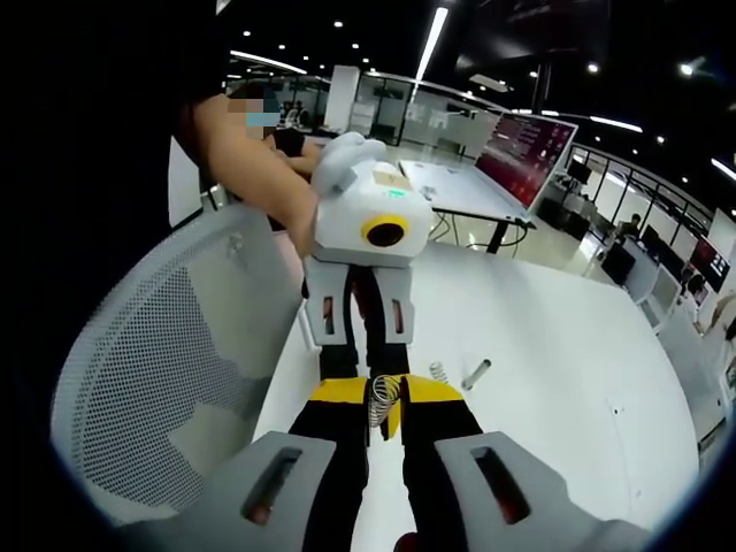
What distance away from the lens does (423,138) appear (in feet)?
16.601

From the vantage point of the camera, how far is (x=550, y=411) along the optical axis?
250 mm

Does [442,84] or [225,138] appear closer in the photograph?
[225,138]

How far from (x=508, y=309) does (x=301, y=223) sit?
41.7cm

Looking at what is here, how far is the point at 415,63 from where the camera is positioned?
4.009 m

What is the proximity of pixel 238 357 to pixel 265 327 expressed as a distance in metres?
0.059

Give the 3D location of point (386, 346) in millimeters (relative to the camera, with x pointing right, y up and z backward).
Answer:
(6, -52, -163)

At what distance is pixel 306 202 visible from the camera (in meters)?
0.196

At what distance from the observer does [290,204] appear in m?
0.199

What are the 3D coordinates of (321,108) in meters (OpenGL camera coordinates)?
(-1.328, 3.764, -4.643)

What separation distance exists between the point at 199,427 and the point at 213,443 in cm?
2.7

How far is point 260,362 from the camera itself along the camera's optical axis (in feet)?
0.881

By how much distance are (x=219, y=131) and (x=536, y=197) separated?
0.543 m

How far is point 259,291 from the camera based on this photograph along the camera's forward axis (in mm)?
286

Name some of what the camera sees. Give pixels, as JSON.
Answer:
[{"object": "white mesh chair", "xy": [151, 346]}]

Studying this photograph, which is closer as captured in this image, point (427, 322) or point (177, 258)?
point (177, 258)

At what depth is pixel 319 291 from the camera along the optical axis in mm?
160

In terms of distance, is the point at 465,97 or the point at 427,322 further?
the point at 465,97
